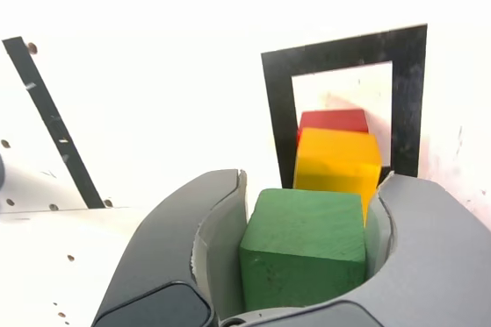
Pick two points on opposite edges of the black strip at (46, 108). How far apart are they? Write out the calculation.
Real size ~ 14.8 cm
Endpoints: (11, 39), (96, 207)
Size in the image = sqrt((96 - 11)**2 + (207 - 39)**2) = 188 px
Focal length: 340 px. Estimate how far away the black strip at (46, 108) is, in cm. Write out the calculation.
Depth = focal length * real size / size in the image = 340 * 14.8 / 188 = 26.8 cm
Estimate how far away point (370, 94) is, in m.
0.219
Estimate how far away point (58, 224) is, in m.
0.349
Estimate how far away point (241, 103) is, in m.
0.241
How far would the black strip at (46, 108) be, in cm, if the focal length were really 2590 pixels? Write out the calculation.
Depth = focal length * real size / size in the image = 2590 * 14.8 / 188 = 203.9 cm
